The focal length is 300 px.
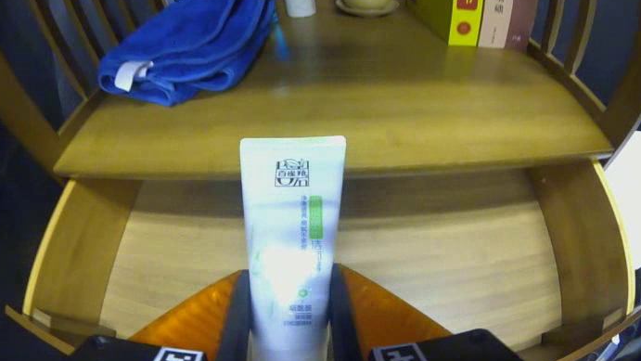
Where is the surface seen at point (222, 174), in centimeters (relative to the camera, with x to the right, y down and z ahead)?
(-7.6, -0.4, 22.6)

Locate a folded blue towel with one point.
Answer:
(189, 45)

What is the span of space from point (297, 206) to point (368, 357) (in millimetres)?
69

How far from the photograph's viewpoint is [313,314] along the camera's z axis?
0.123 m

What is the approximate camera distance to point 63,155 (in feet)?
0.804

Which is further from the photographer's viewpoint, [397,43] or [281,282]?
[397,43]

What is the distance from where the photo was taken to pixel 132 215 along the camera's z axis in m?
0.342

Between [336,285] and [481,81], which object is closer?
[336,285]

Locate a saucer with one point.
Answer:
(369, 13)

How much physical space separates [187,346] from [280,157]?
3.24 inches

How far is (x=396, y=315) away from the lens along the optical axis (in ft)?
0.317

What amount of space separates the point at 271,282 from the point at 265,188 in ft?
0.153

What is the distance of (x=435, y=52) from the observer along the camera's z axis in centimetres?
32.6

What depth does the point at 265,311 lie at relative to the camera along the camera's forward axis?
0.121 meters

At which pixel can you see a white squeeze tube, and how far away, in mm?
(291, 245), 120 mm

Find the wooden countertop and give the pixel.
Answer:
(374, 105)

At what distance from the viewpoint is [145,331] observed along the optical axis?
0.253 ft

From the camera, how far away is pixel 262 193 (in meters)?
0.115

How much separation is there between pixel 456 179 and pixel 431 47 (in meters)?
0.194

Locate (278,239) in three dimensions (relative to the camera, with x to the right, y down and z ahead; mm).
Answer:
(-16, 28, 120)

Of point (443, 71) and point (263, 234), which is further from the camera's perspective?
point (443, 71)

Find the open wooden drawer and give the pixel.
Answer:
(459, 263)
